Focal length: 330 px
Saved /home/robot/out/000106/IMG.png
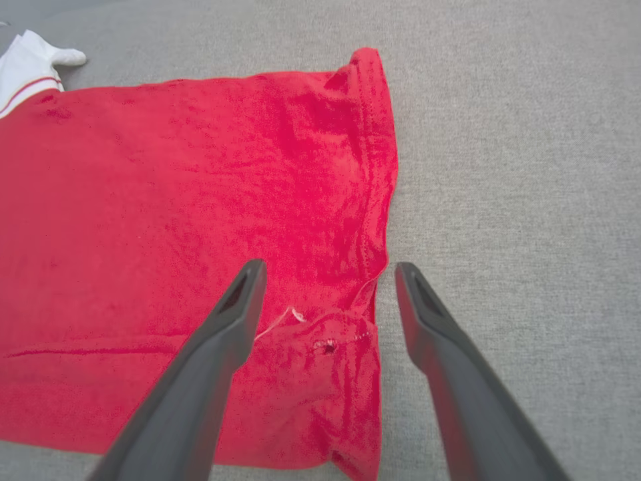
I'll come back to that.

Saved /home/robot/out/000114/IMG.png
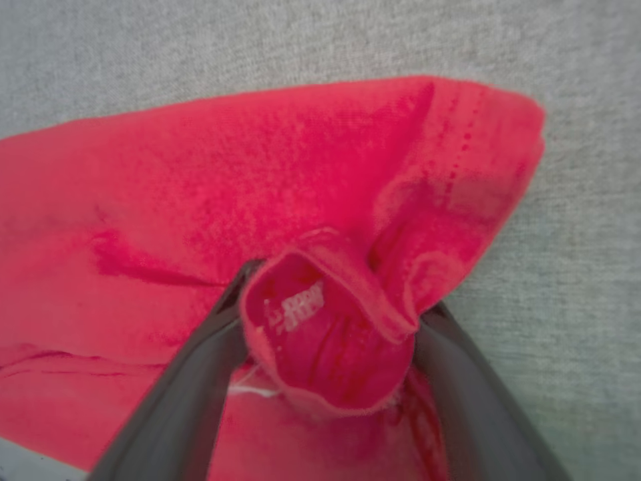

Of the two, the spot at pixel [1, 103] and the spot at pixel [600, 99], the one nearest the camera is the spot at pixel [600, 99].
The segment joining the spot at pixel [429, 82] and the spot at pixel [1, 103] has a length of 0.200 m.
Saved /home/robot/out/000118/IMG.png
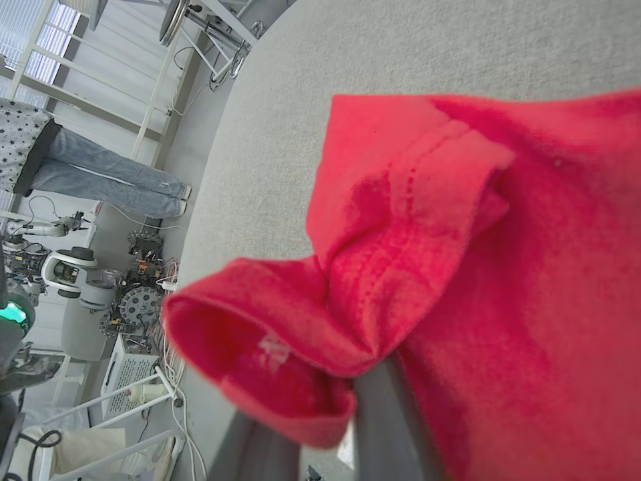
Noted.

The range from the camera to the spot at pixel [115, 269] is 2.325 m.
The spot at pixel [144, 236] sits 2.393 m from the camera.
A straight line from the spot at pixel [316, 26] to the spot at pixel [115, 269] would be 2.505 m long.
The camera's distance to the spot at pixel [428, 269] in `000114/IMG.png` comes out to 0.083 m.
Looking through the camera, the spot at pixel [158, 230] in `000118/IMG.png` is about 2.545 m away.
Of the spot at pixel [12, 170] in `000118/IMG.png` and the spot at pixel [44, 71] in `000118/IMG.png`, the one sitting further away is the spot at pixel [44, 71] in `000118/IMG.png`.
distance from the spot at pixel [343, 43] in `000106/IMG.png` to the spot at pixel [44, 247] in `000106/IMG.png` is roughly 0.266 m
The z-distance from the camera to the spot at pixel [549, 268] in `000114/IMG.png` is 0.082 m.
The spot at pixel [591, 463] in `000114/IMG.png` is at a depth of 0.087 m.
